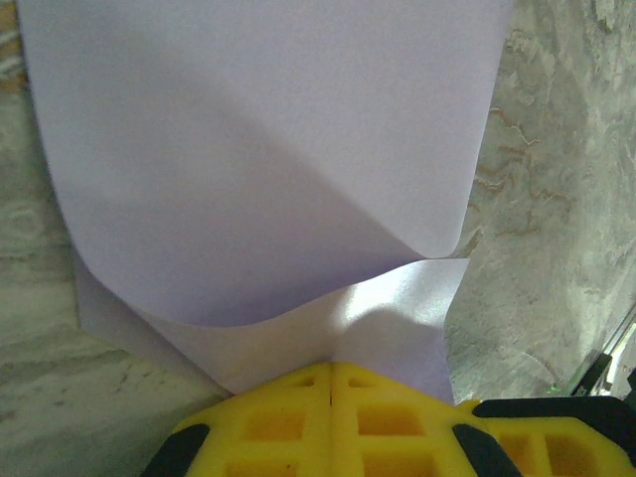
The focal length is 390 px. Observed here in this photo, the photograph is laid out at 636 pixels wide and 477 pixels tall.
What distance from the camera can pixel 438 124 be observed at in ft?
0.33

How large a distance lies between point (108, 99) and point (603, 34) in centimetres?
19.9

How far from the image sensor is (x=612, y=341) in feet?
1.43

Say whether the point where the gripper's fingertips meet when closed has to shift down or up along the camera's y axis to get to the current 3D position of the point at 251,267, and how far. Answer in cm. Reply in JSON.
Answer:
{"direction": "up", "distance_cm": 3.0}

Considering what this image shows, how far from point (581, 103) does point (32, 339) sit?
0.670 feet

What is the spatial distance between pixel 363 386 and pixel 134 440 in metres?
0.04

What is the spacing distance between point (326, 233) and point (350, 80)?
3.1cm

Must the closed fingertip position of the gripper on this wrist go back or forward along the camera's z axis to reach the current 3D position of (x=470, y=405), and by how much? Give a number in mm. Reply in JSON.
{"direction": "forward", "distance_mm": 21}

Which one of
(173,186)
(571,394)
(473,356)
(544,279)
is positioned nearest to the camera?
(173,186)

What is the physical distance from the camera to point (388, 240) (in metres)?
0.10

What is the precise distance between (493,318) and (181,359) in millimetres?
136

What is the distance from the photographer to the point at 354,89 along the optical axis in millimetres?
77

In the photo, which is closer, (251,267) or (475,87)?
(251,267)

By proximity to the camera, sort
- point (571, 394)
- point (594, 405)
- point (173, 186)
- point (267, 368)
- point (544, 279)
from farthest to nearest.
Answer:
1. point (571, 394)
2. point (544, 279)
3. point (594, 405)
4. point (267, 368)
5. point (173, 186)

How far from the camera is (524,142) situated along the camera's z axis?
0.452ft

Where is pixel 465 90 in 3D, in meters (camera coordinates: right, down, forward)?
(0.038, -0.040, 0.104)

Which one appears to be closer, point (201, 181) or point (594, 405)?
point (201, 181)

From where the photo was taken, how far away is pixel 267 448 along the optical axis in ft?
0.19

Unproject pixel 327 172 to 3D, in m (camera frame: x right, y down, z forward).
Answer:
(0.001, -0.013, 0.077)

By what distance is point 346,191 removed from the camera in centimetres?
8.3

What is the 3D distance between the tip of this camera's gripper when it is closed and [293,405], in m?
0.02

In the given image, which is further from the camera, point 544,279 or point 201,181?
point 544,279

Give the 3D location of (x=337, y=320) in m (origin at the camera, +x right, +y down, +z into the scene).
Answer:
(0.003, 0.019, 0.089)

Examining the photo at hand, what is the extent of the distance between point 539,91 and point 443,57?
6.3 centimetres

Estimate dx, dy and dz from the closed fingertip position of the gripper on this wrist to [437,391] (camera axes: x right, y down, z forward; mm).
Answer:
(37, 15, 36)

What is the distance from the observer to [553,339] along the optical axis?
0.24m

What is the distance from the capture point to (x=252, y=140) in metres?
0.07
